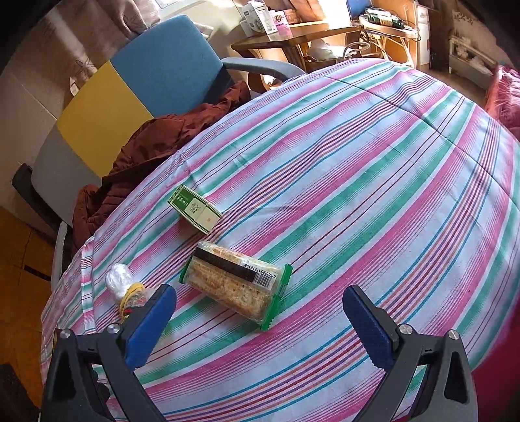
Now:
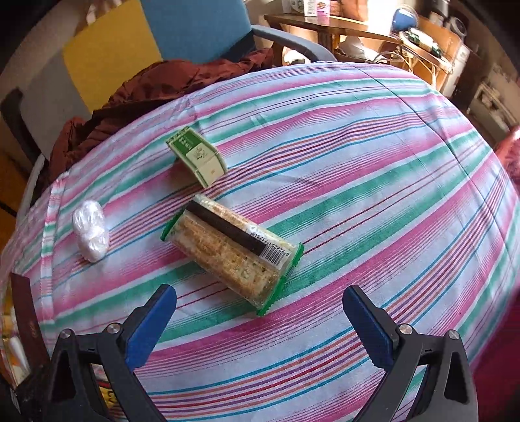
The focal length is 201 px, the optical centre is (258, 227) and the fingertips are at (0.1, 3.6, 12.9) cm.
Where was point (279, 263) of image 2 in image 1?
[269, 285]
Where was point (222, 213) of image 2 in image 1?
[220, 253]
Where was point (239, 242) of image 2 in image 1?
[236, 274]
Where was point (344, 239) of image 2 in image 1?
[328, 251]
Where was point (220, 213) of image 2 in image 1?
[219, 253]
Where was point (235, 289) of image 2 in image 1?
[239, 312]
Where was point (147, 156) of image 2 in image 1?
[157, 215]
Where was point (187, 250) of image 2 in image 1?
[200, 287]
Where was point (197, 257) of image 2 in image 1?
[208, 292]
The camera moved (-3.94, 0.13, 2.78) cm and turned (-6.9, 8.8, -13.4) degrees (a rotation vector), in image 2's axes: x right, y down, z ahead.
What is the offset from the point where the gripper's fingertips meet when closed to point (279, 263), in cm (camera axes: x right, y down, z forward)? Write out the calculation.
Same point in image 1: (269, 285)
Lens distortion: small
Corrected for the turn = (269, 285) rotated by (6.9, -8.8, 13.4) degrees = (228, 257)
Parallax in x = 228 − 279 = -51 px
Pixels from centre = 228 − 258 = -30 px
Depth = (focal length × move right − pixels from centre × move ahead) / parallax = (201 × (-3.94) − (-30) × 2.78) / (-51) = (-791.94 − (-83.4)) / (-51) = -708.54 / (-51) = 13.9 cm
Right of the camera = (x − centre x) × depth / focal length = (279 − 258) × 13.9 / 201 = 1.5 cm
Down from the camera = (y − centre y) × depth / focal length = (263 − 227) × 13.9 / 201 = 2.5 cm
From the fingertips = (right, down, depth) − fingertips = (1.5, 2.5, 13.9) − (0.1, 3.6, 12.9) = (1.4, -1.1, 1.0) cm
If I closed now, would that point be between the fingertips? maybe
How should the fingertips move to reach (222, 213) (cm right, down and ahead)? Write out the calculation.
Same point in image 1: (220, 253)
Lens distortion: small
Corrected for the turn = (220, 253) rotated by (6.9, -8.8, 13.4) degrees = (185, 216)
Parallax in x = 185 − 222 = -37 px
Pixels from centre = 185 − 258 = -73 px
Depth = (focal length × move right − pixels from centre × move ahead) / parallax = (201 × (-3.94) − (-73) × 2.78) / (-37) = (-791.94 − (-202.94)) / (-37) = -589 / (-37) = 15.9 cm
Right of the camera = (x − centre x) × depth / focal length = (222 − 258) × 15.9 / 201 = -2.8 cm
Down from the camera = (y − centre y) × depth / focal length = (213 − 227) × 15.9 / 201 = -1.1 cm
From the fingertips = (right, down, depth) − fingertips = (-2.8, -1.1, 15.9) − (0.1, 3.6, 12.9) = (-2.9, -4.7, 3.0) cm
If I closed now, would that point be between the fingertips? no
